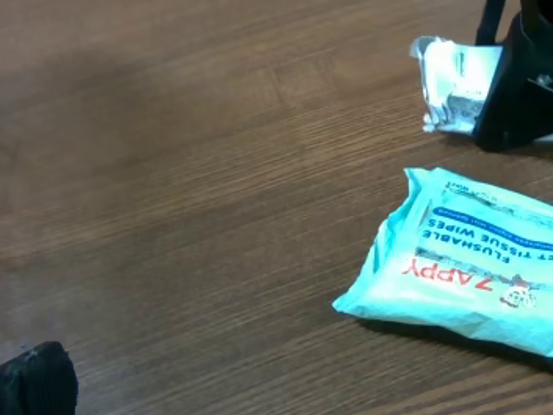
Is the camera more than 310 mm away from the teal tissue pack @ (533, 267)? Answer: no
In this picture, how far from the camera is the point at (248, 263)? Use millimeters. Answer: It's roughly 241 mm from the lens.
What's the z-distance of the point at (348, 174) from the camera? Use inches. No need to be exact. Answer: It's 10 in away.
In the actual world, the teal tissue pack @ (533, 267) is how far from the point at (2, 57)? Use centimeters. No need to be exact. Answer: About 40 cm, straight-line.
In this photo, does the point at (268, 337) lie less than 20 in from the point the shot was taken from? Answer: yes
